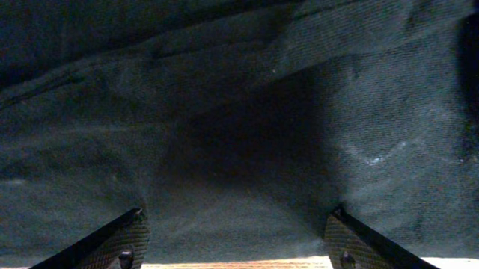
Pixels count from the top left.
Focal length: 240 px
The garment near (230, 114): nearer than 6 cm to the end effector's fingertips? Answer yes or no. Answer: yes
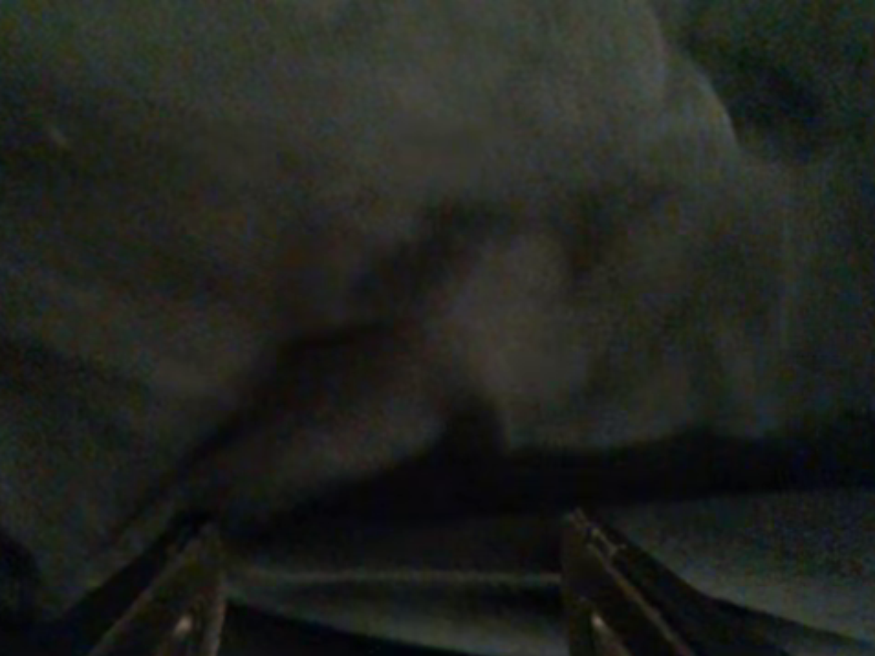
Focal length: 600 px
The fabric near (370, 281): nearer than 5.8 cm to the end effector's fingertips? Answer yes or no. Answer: yes
